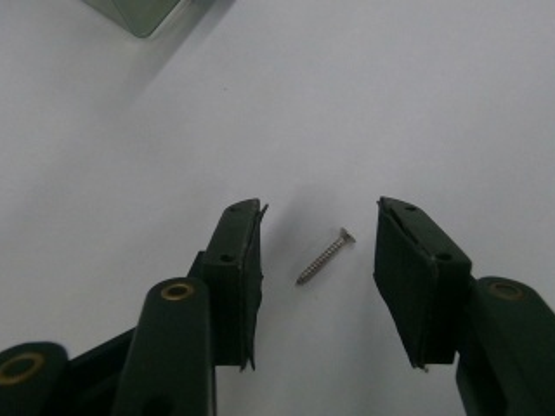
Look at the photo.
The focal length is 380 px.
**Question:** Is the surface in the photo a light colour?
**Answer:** Yes, the surface is a pale whitish grey.

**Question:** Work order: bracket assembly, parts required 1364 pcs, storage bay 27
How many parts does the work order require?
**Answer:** The work order requires 1364 pcs.

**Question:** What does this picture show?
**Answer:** A small metal screw lies on a pale surface between the two dark jaws of a gripper, with part of a greenish object at the top edge.

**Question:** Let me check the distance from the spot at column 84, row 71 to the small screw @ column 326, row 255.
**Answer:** 114 mm.

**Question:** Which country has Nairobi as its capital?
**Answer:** Kenya

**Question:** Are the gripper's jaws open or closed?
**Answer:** The gripper's jaws are open.

